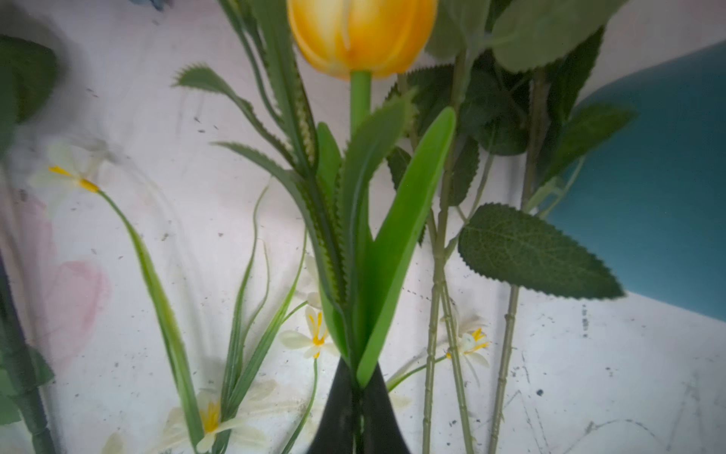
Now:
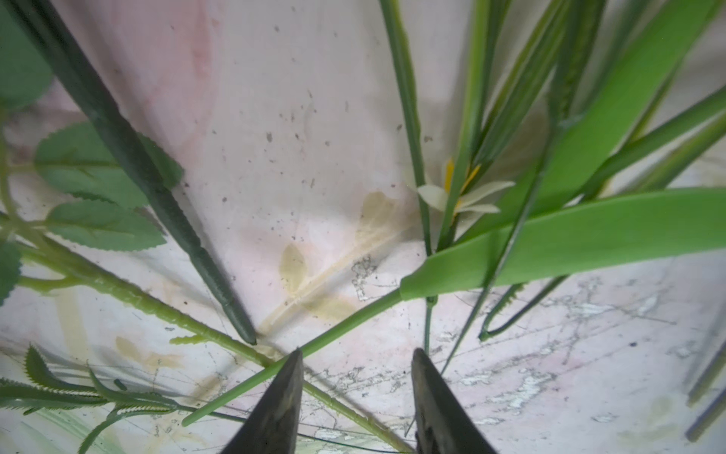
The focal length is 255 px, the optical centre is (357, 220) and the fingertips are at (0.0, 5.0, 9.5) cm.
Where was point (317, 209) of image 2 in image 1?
[138, 412]
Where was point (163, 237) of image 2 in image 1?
[19, 419]
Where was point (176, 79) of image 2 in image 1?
[69, 327]
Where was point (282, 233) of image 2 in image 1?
[111, 424]
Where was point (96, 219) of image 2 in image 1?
out of view
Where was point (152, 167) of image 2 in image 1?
[31, 371]
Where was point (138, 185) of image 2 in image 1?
[12, 382]
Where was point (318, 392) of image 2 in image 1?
out of view
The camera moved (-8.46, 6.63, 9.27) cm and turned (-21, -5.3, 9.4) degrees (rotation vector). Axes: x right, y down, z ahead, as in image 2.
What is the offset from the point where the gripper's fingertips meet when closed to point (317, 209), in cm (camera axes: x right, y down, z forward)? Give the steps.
Same point in image 1: (138, 412)
Lens distortion: small, but non-square pixels can throw off triangulation
Estimated depth ≈ 10.2 cm
Right of the camera = (x - centre x) * depth / focal length = (317 - 357) * 10.2 / 255 = -1.6 cm
Down from the camera = (y - centre y) * depth / focal length = (209 - 220) * 10.2 / 255 = -0.4 cm
From the fingertips = (right, down, depth) - fingertips = (-1.6, -0.4, 10.2) - (0.0, 5.0, 9.5) = (-1.6, -5.4, 0.7) cm
Between the fingers? no
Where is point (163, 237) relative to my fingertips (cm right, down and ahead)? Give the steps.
Same point in image 1: (19, 419)
Lens distortion: small, but non-square pixels can throw off triangulation
Estimated depth ≈ 10.9 cm
Right of the camera = (x - centre x) * depth / focal length = (163 - 357) * 10.9 / 255 = -8.3 cm
Down from the camera = (y - centre y) * depth / focal length = (237 - 220) * 10.9 / 255 = 0.7 cm
From the fingertips = (right, down, depth) - fingertips = (-8.3, 0.7, 10.9) - (0.0, 5.0, 9.5) = (-8.3, -4.3, 1.4) cm
Between the fingers? no
